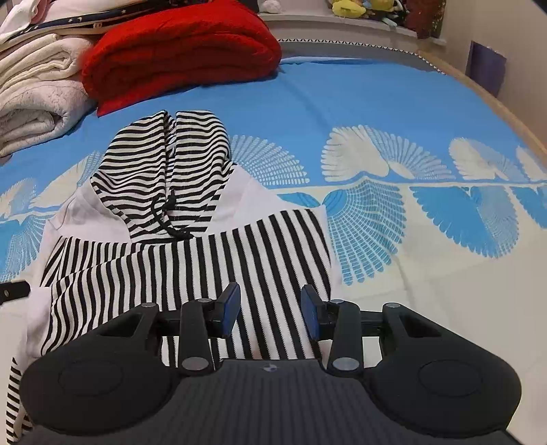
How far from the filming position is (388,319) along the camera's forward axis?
7.7 cm

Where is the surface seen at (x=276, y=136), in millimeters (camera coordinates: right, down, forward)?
(10, -173, 456)

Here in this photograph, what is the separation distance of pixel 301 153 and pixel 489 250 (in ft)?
1.17

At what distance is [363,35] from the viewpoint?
0.90 meters

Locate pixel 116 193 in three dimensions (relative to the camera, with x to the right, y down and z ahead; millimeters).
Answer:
(-234, -54, 335)

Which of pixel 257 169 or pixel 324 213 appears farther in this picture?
pixel 257 169

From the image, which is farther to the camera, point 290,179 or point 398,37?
point 398,37

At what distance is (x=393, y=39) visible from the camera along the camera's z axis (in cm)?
90.4

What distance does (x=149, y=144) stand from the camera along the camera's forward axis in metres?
0.41

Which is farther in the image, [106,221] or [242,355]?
[106,221]

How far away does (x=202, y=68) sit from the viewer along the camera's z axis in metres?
0.58

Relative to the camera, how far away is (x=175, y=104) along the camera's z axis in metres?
0.57

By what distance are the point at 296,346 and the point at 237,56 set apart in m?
0.66

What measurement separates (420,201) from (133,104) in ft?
2.46

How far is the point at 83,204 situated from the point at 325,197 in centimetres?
37.4

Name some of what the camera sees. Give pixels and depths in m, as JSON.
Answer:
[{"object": "red blanket", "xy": [178, 51], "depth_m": 0.503}, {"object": "striped hoodie", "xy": [191, 253], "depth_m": 0.289}, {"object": "blue patterned bedspread", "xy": [376, 113], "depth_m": 0.509}]

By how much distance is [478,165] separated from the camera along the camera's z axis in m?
0.41

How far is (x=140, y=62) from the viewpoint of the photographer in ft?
1.64
